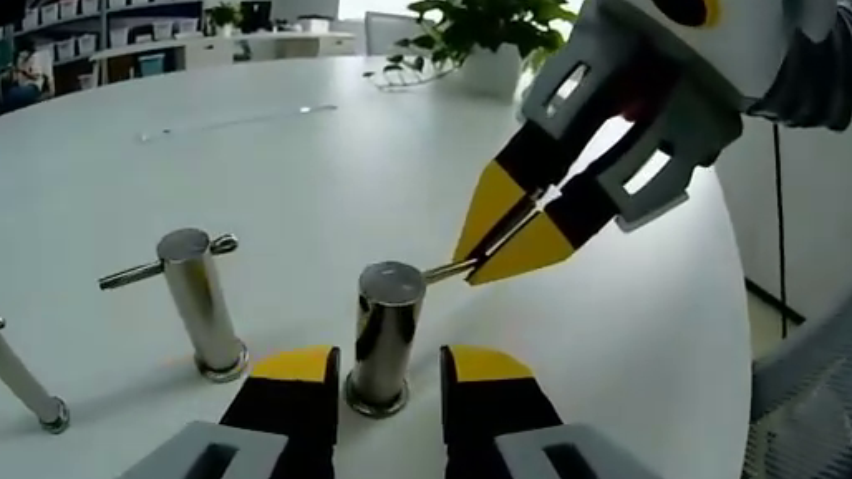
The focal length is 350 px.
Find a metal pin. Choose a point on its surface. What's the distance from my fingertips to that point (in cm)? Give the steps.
Where the fingertips would meet: at (392, 358), depth: about 11.6 cm
Metal pin: at (390, 285), depth: about 9.8 cm
Ahead = object depth - fingertip depth = 9.8 - 11.6 = -1.8 cm
Right of the fingertips: about -0.1 cm
Down from the fingertips: about -3.2 cm
Straight-line distance = sqrt(ahead^2 + right^2 + down^2) = sqrt((-1.8)^2 + (-0.1)^2 + (-3.2)^2) = 3.7 cm
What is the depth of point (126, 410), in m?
0.095
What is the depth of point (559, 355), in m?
0.149
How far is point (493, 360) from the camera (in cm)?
9.3
